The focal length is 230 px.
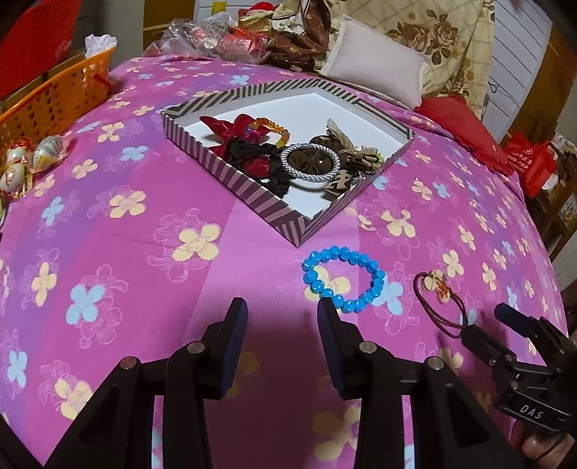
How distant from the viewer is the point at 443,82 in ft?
2.207

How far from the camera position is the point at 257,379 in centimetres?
12.2

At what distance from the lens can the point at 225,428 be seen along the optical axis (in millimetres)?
98

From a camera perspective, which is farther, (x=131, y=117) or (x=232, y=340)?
(x=131, y=117)

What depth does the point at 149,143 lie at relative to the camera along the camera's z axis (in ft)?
0.780

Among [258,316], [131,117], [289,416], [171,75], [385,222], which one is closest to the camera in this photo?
[289,416]

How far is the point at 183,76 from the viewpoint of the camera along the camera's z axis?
1.368ft

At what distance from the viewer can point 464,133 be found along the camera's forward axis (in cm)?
53.8

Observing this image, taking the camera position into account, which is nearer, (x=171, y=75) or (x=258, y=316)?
(x=258, y=316)

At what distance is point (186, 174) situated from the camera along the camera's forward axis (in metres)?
0.215

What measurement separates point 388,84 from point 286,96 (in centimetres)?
55.6

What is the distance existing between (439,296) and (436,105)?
80.2 cm

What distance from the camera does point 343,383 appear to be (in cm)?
6.4

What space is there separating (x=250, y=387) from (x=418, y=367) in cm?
9.9

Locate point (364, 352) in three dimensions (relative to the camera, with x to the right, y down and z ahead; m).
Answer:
(0.027, 0.042, 0.072)

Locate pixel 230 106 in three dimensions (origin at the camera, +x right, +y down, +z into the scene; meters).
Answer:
(-0.084, -0.188, 0.295)

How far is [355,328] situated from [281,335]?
0.222ft
